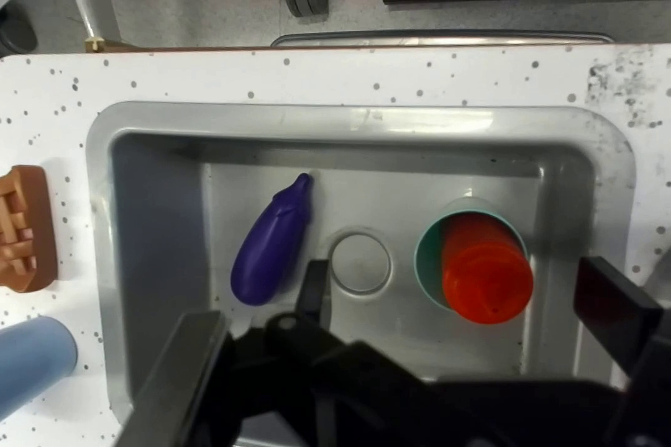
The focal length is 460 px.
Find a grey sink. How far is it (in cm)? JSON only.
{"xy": [355, 121], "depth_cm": 19.5}
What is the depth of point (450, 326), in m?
0.276
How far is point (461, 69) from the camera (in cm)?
18.1
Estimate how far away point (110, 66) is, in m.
0.226
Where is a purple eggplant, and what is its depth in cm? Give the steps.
Position in the image: (274, 242)
Opposite edges: (241, 302), (312, 179)
Apparent size = √((312 - 241)² + (302 - 179)²) = 142 px
Physical size ≈ 8.8 cm
Distance = focal length × physical size / apparent size = 460 × 8.8 / 142 = 28.5 cm
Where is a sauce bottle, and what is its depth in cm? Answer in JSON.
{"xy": [488, 282], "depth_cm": 15.4}
